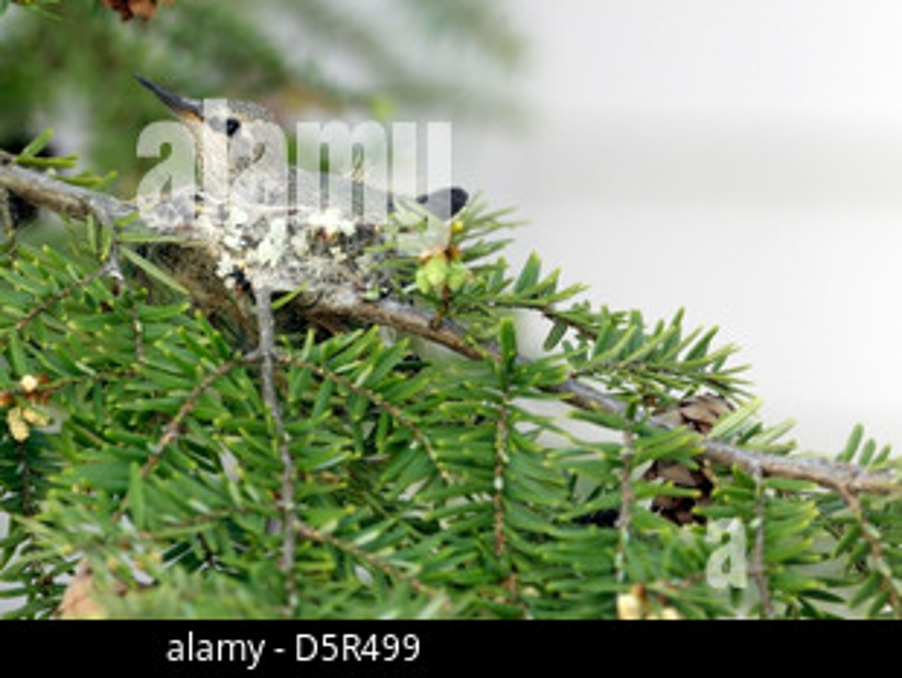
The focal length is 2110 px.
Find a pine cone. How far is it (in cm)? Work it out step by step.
Pixel: (682, 472)
Edges: (673, 522), (705, 394)
Size in the image = √((705 - 673)² + (522 - 394)²) = 132 px
Actual size ≈ 1.9 cm
Depth = focal length · actual size / size in the image = 2110 · 1.9 / 132 = 30.4 cm
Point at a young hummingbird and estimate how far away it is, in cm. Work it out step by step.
Pixel: (269, 170)
Edges: (138, 80), (446, 219)
Size in the image = √((446 - 138)² + (219 - 80)²) = 338 px
Actual size ≈ 6.6 cm
Depth = focal length · actual size / size in the image = 2110 · 6.6 / 338 = 41.2 cm
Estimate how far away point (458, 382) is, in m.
0.302
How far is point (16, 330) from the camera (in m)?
0.312
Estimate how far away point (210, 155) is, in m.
0.414
